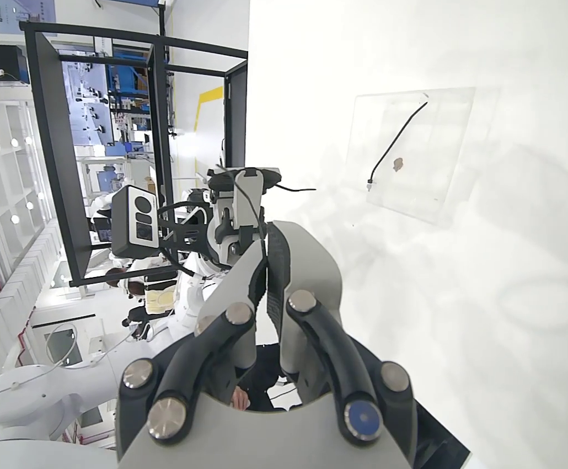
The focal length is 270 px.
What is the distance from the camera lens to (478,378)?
234 mm

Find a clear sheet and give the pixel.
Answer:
(451, 165)

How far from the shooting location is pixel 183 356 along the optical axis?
7.0 centimetres

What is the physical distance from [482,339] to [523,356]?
0.031 metres

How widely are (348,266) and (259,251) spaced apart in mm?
278

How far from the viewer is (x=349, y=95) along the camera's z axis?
1.072ft

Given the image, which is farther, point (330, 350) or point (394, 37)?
point (394, 37)

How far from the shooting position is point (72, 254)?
2.765 ft

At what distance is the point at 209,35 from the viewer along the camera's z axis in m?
2.464

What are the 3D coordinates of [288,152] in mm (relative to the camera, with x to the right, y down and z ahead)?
(6, -140, 468)

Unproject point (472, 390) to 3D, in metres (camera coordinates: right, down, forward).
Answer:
(0.171, 0.144, 0.239)

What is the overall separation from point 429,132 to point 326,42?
21.3cm

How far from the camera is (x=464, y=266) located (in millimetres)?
235

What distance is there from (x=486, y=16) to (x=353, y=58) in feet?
0.501

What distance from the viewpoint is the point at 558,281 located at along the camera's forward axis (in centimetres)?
17.8

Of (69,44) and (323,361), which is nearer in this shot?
(323,361)

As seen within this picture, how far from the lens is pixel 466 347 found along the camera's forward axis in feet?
0.791

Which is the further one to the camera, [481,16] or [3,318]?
[3,318]
